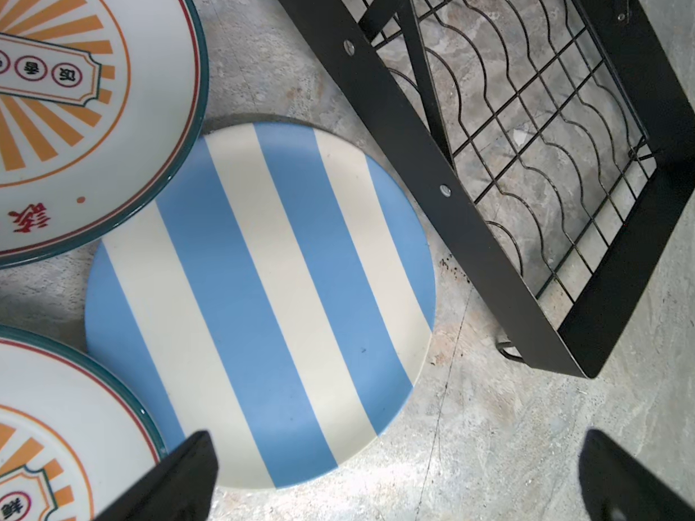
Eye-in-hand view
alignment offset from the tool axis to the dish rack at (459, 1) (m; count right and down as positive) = 0.05, -0.11
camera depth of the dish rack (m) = 0.31
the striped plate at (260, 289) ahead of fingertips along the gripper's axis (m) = 0.13
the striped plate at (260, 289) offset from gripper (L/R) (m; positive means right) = -0.08
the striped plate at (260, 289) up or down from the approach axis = down
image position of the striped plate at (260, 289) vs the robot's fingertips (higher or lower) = higher
